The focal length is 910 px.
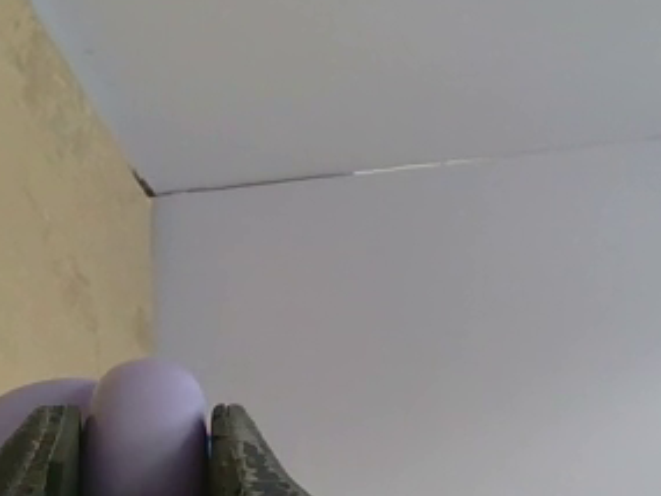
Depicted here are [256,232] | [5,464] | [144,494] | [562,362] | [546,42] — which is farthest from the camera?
[256,232]

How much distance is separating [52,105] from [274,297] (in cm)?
35.1

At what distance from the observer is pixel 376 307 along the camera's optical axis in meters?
0.925

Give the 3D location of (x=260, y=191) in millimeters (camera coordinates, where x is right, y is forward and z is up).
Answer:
(-78, 987, 62)

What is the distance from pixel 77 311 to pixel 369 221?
38.5 centimetres

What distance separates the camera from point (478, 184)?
97.5 centimetres

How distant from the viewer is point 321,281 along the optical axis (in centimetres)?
93.9

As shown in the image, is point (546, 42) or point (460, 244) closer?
point (546, 42)

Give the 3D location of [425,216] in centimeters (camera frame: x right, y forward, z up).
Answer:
(9.5, 96.4, 3.2)

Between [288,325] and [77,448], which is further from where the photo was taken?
[288,325]

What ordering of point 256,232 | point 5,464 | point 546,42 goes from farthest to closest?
point 256,232
point 546,42
point 5,464

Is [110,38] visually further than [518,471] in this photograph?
No

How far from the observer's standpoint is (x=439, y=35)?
0.782 m

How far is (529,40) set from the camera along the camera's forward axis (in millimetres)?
801

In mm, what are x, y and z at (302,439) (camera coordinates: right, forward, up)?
(-28, 872, -185)

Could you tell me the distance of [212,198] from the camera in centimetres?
98.6

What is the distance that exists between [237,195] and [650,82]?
0.417 metres

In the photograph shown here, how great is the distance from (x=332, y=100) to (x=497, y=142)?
0.199 m

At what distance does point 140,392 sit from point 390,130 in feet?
2.604

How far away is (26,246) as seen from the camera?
1.900ft

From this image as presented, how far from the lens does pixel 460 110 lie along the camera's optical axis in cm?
89.4

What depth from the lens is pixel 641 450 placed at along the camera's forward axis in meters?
0.861

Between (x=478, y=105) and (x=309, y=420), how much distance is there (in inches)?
13.45
